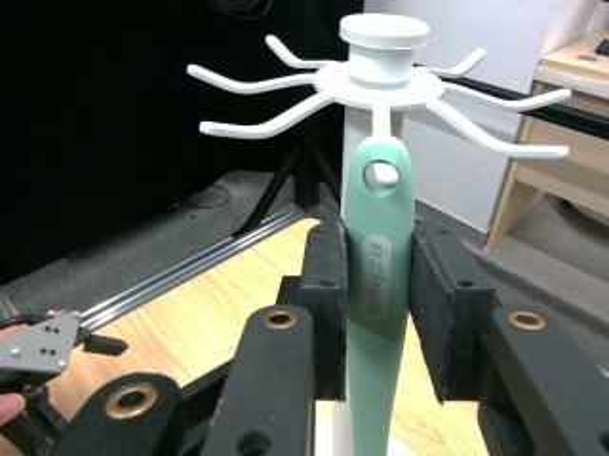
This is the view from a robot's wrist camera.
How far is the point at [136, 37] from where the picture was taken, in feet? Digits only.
4.2
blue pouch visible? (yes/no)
no
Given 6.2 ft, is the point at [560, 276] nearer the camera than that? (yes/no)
yes
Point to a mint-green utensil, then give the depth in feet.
[377, 285], 0.4 ft
